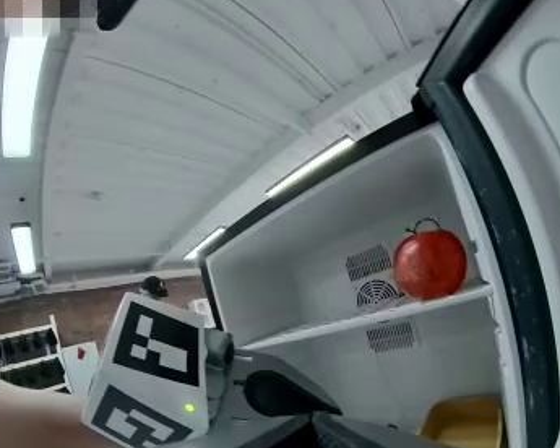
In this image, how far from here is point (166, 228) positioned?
3.763 metres

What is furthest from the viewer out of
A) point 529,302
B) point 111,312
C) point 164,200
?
point 111,312

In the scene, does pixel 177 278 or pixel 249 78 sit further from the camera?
pixel 177 278

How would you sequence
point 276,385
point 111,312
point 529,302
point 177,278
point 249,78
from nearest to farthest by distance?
point 529,302
point 276,385
point 249,78
point 111,312
point 177,278

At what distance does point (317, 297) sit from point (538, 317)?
41.9 cm

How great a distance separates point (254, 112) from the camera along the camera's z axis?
2314 mm

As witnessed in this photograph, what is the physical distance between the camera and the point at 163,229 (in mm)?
3757

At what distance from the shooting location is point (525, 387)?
3.67 inches

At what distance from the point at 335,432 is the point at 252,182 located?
120.55 inches

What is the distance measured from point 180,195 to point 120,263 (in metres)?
2.025

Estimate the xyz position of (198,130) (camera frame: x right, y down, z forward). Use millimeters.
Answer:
(-747, -878, 2306)

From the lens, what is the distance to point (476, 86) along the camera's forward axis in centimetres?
12.0

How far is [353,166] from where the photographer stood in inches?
9.92

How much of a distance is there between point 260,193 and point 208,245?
3.036 m

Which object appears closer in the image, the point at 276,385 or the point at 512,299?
the point at 512,299

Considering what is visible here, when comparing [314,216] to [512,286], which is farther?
[314,216]

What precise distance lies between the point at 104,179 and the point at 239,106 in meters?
1.507

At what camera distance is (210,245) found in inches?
15.89

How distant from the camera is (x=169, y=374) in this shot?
4.59 inches

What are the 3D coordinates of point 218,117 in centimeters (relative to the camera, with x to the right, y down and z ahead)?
(-55.5, -96.5, 224.3)

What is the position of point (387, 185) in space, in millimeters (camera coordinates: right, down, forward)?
(132, -53, 298)

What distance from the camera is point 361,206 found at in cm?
35.0

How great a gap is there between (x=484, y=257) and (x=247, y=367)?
22.6 centimetres
